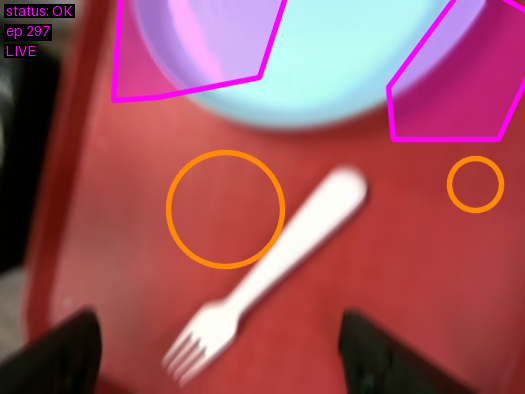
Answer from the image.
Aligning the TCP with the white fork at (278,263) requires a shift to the right.
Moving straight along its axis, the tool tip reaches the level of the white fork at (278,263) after 3.8 inches.
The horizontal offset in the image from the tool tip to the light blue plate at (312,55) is 2.0 inches to the right.
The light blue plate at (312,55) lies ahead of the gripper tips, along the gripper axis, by 5.5 inches.
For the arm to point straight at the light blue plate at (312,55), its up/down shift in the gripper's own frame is 2.4 inches up.
